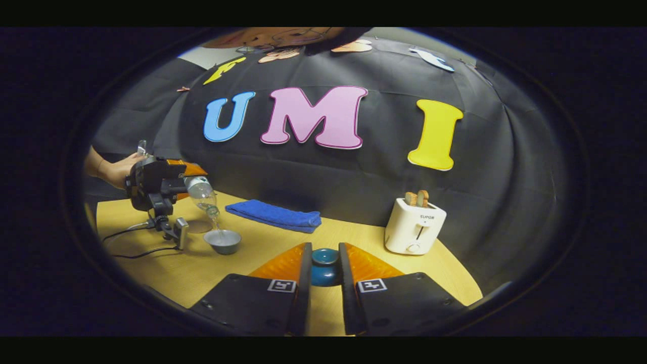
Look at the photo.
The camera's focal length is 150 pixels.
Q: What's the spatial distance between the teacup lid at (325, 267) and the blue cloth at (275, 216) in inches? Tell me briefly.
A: Best guess: 17.1 inches.
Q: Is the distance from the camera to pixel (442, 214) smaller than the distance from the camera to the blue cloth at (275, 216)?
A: yes
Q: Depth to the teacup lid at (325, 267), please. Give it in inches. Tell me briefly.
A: Somewhere near 4.4 inches.
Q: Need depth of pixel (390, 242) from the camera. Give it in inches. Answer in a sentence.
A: Its depth is about 13.3 inches.
